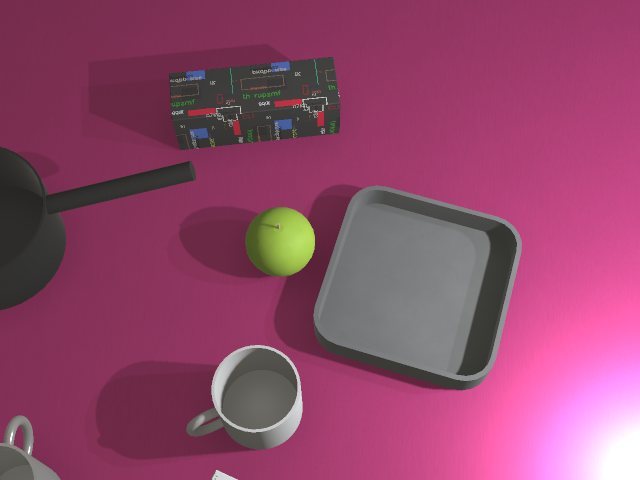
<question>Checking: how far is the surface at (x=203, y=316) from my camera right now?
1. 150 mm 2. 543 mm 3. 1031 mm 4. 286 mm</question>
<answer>3. 1031 mm</answer>
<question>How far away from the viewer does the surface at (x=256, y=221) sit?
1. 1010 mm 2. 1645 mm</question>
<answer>1. 1010 mm</answer>
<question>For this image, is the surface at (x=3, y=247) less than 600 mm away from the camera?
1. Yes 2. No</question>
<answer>2. No</answer>
